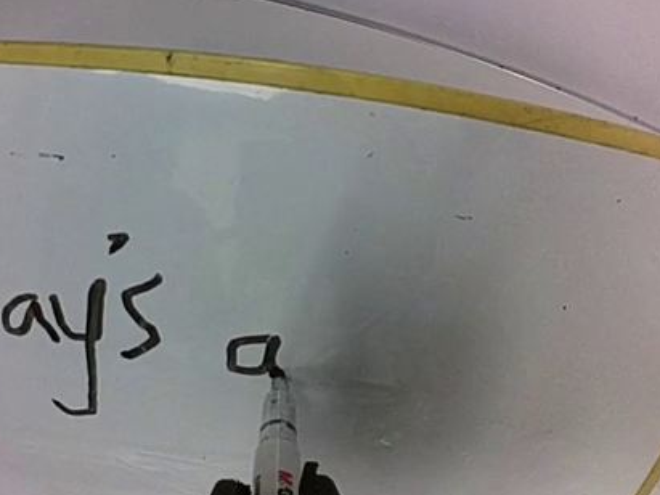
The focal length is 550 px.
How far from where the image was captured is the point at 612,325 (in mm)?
141

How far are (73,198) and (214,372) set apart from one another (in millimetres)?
60

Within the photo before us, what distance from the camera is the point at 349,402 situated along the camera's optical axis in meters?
0.150

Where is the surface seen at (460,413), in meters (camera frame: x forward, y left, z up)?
(0.151, -0.038, -0.047)

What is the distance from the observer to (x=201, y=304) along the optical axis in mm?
139

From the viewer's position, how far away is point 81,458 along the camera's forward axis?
0.538ft

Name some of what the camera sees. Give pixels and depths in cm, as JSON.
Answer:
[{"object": "white marker", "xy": [280, 455], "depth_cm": 10.7}, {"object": "board", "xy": [444, 208], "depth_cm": 12.8}, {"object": "lettering", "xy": [16, 302], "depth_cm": 14.0}]

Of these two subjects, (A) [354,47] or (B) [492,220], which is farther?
(A) [354,47]

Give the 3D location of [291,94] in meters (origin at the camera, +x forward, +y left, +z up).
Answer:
(0.118, 0.008, 0.034)

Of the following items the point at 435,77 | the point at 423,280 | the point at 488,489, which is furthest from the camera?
the point at 435,77

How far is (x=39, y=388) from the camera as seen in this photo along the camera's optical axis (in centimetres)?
15.2

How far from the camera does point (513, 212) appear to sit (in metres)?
0.129

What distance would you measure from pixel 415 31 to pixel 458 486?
0.511 metres

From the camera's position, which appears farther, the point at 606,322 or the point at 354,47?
the point at 354,47

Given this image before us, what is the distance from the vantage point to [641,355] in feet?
0.475

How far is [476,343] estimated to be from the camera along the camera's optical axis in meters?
0.142

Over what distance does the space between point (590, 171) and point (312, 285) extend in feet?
0.243

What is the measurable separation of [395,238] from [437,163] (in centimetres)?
2.1
